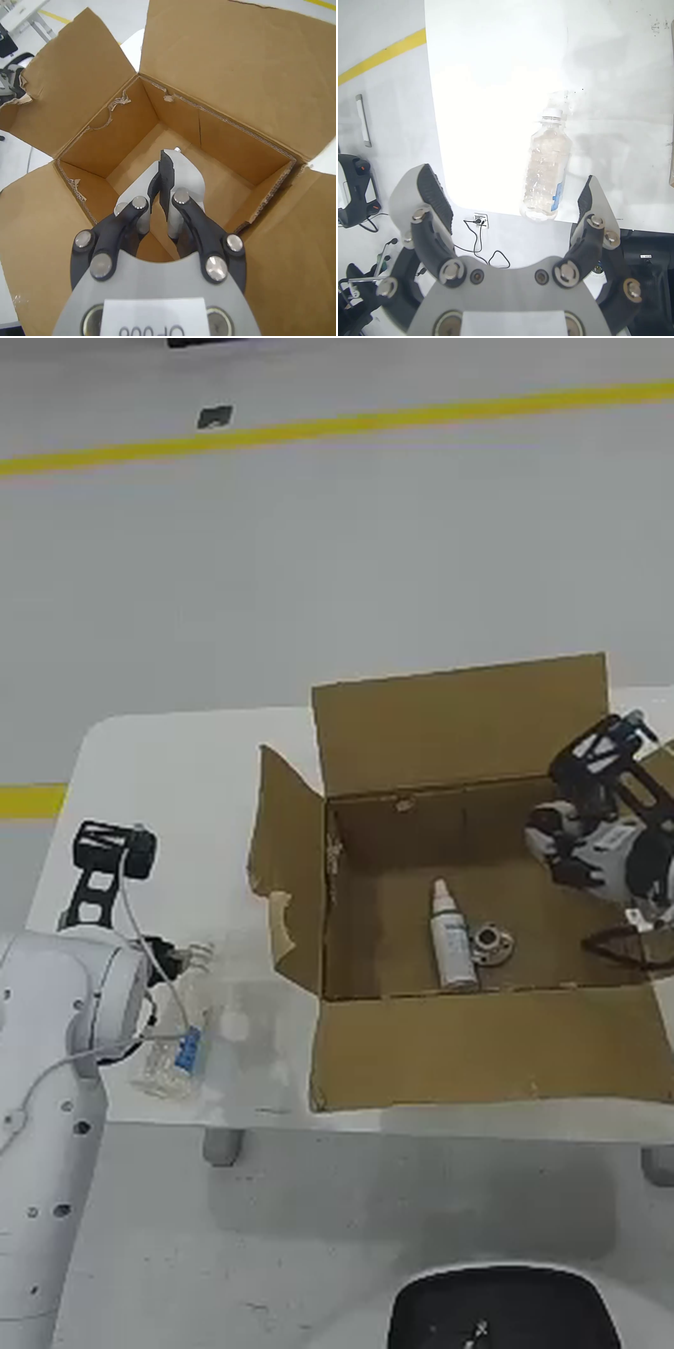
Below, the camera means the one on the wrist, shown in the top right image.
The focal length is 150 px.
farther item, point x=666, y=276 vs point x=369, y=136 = point x=369, y=136
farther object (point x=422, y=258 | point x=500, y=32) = point x=500, y=32
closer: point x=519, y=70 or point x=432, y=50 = point x=519, y=70
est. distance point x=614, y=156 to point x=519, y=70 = 21.3 cm
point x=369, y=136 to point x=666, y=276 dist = 227.0 cm
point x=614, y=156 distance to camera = 23.6 cm
